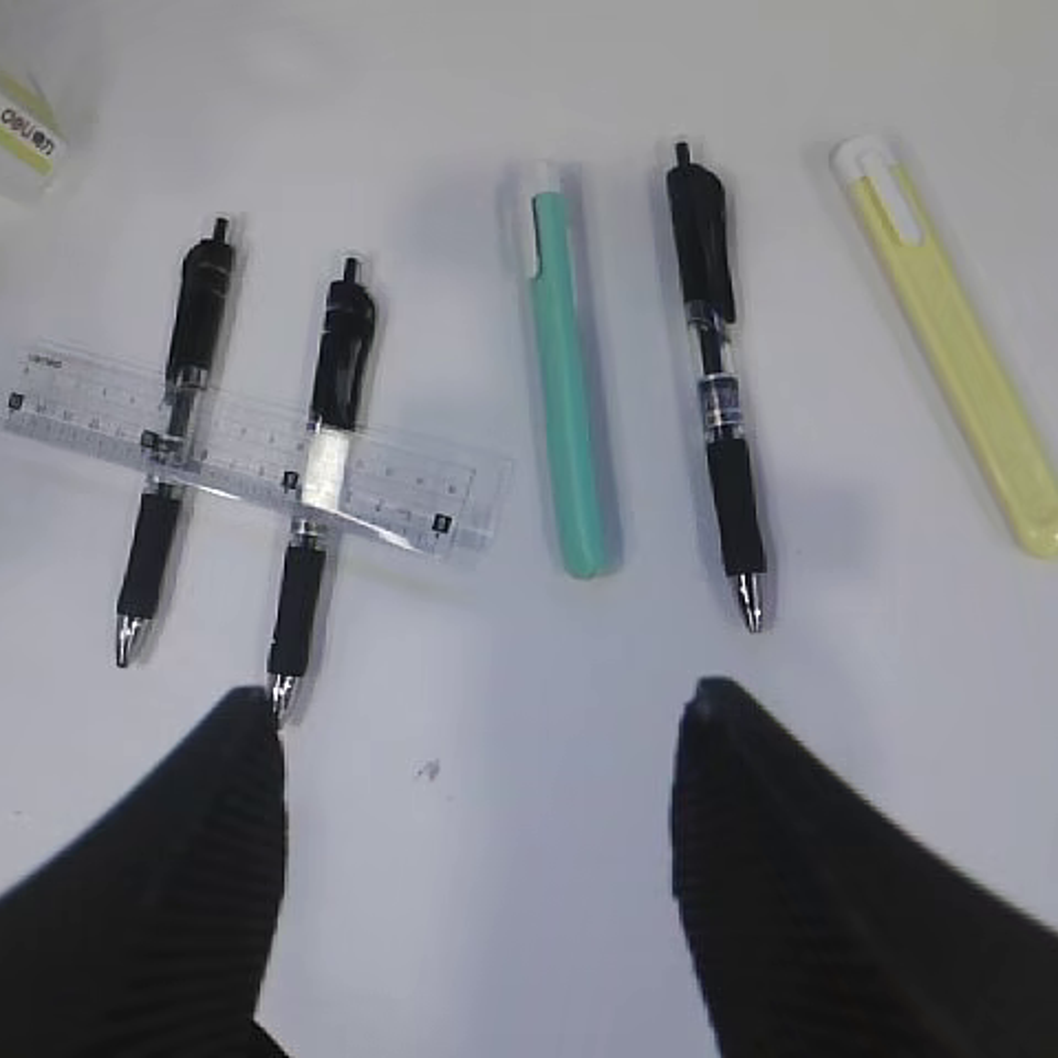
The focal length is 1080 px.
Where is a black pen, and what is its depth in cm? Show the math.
Position in the image: (693, 188)
Endpoints: (689, 149), (760, 629)
Span in pixels = sqrt((760 - 689)^2 + (629 - 149)^2) = 485 px
Actual span ≈ 14.7 cm
Depth = focal length * actual span / span in pixels = 1080 * 14.7 / 485 = 32.7 cm
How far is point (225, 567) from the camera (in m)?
0.341
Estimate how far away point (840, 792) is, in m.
0.093
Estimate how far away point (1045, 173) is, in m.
0.308
